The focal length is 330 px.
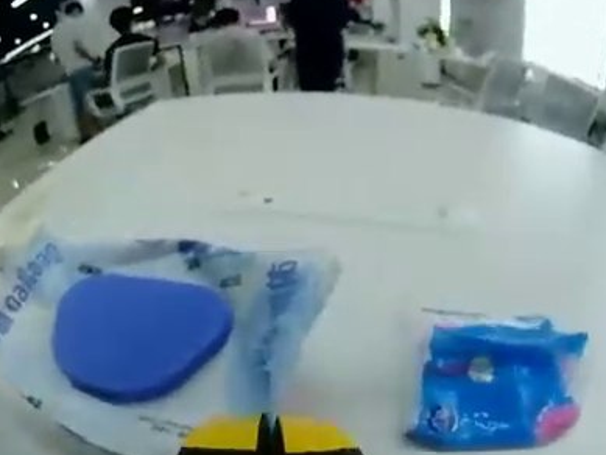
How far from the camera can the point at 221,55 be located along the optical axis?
7.010 ft

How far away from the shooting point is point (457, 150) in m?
0.523

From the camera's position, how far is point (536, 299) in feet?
0.798

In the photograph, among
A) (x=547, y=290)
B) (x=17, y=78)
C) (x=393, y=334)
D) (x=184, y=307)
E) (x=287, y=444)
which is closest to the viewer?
(x=287, y=444)

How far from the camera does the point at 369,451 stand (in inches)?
6.02

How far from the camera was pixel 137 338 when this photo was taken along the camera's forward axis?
140mm

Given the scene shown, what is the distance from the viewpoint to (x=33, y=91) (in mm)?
3298

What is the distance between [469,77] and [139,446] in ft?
10.256

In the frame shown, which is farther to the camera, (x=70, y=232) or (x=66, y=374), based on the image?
(x=70, y=232)

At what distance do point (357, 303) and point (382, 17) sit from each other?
18.876ft

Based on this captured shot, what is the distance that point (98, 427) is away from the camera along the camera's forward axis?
11.1 cm

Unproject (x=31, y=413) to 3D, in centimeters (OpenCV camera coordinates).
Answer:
(-19.5, 12.9, 14.9)

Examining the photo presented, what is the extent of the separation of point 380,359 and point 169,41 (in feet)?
11.682

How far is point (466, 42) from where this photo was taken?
4107 mm

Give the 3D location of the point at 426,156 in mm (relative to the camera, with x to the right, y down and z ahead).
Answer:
(193, -114, 488)

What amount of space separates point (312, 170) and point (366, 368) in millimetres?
292

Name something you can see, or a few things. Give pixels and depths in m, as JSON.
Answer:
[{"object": "blue snack packet", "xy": [496, 379], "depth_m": 0.164}]

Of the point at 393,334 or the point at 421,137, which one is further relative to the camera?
the point at 421,137
